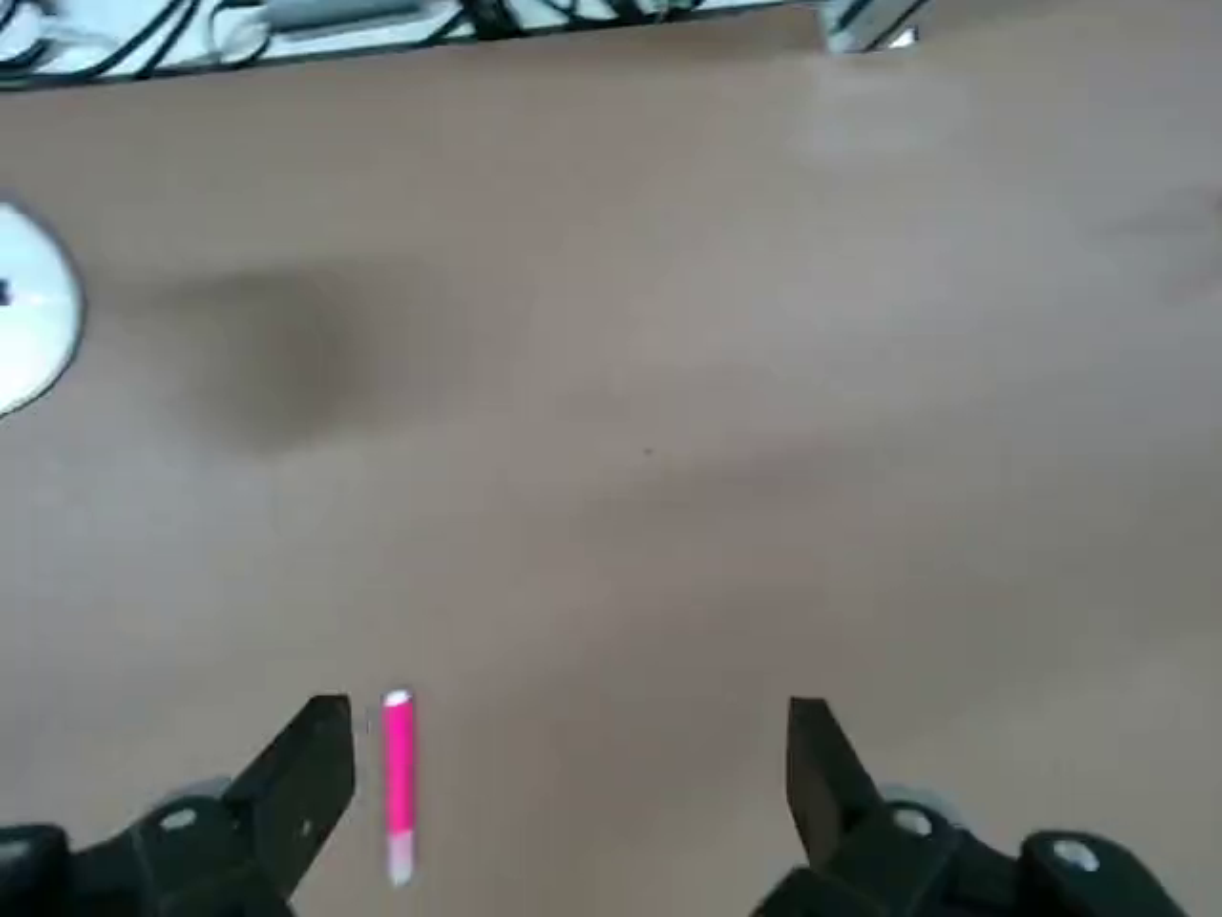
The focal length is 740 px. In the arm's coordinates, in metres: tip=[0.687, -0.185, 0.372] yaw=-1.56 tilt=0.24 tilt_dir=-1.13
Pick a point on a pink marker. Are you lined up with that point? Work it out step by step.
Pink marker: at (396, 705)
Where the gripper would land: (496, 528)
Error right in the picture ≈ -0.069 m
Error up in the picture ≈ -0.118 m
Picture right, in the arm's axes = (cos(yaw), sin(yaw)) = (cos(-1.56), sin(-1.56)) = (0.011, -1.000)
Picture up, in the arm's axes = (-sin(yaw), cos(yaw)) = (1.000, 0.011)
Move = error right × picture right + error up × picture up = -0.069 × (0.011, -1.000) + (-0.118) × (1.000, 0.011) = (-0.119, 0.068) m
Target = tip + move = (0.687, -0.185) + (-0.119, 0.068) = (0.568, -0.117) m
Length of the move = √((-0.119)² + 0.068²) = 0.137 m
Lined up (within 0.02 m)? 0.137 ≥ 0.02, so no
